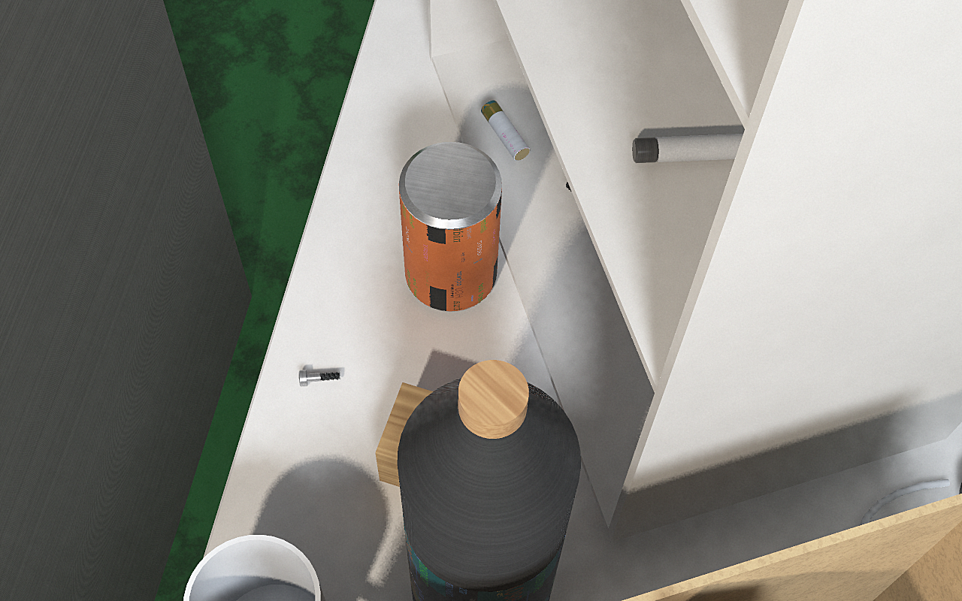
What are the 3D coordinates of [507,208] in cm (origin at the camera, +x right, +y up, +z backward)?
(2.0, 6.8, -94.6)

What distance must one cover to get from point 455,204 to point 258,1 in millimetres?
1509

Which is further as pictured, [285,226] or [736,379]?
[285,226]

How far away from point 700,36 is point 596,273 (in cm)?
47.1

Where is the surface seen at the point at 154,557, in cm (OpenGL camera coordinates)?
(-42.8, -33.6, -168.5)

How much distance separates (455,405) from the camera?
1.880 ft

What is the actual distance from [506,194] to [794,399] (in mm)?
326

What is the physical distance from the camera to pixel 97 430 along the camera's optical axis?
1390 millimetres

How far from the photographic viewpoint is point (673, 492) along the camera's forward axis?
780mm

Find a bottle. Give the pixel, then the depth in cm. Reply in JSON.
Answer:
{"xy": [487, 487], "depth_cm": 57.4}

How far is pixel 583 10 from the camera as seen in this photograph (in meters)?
0.744

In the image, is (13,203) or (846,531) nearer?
(846,531)

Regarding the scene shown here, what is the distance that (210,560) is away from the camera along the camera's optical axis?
729mm

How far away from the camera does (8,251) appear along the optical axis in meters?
1.098

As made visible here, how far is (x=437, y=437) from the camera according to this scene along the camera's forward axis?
1.903ft

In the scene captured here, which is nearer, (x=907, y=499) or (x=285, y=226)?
(x=907, y=499)

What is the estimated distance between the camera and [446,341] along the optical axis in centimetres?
90.1

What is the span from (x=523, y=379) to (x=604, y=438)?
1.071 ft

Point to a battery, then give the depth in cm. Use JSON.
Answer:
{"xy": [505, 130], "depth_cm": 96.1}
